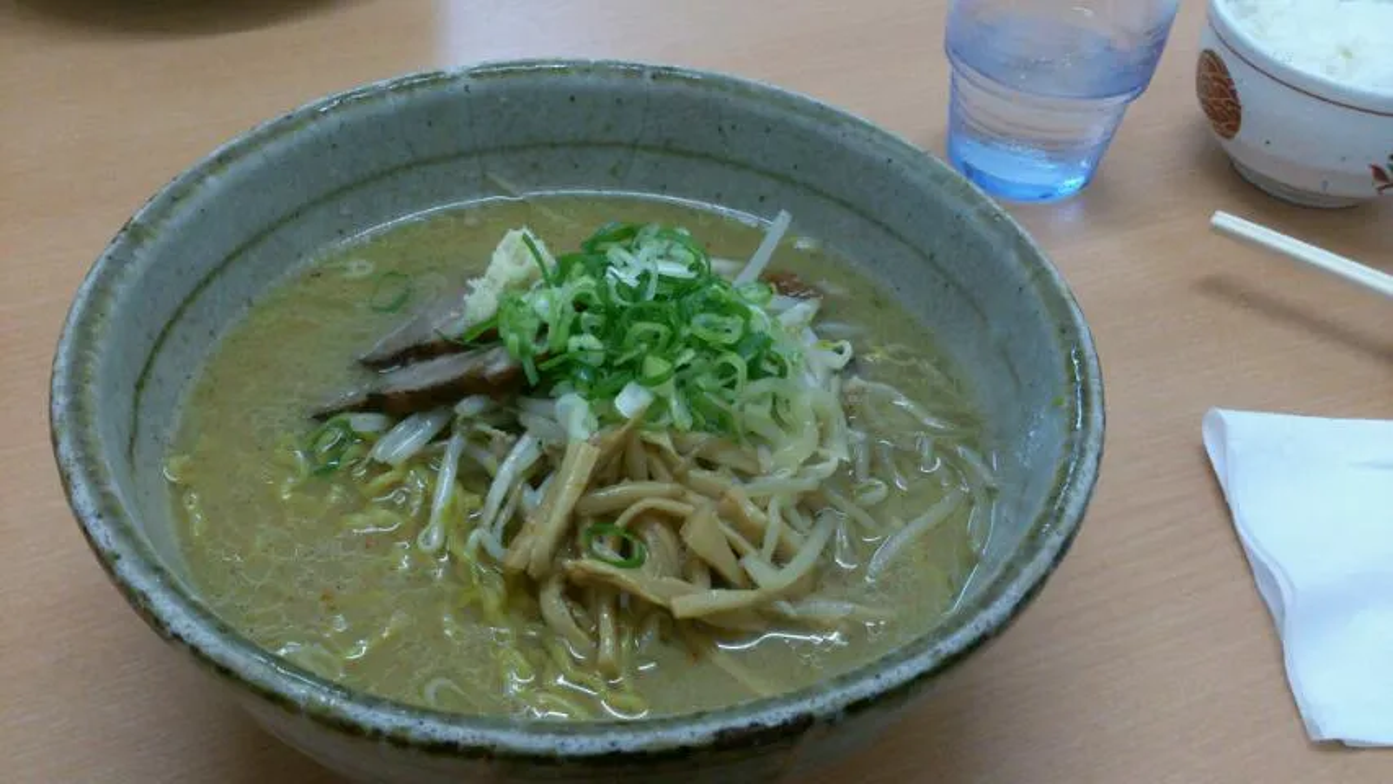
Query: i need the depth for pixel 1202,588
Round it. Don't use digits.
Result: Fifty centimetres
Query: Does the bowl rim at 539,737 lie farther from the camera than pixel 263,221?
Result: No
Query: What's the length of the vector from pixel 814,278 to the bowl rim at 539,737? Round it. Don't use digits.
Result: Twenty-one centimetres
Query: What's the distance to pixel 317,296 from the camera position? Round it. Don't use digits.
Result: Fifty-two centimetres
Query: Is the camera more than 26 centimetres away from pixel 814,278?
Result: Yes
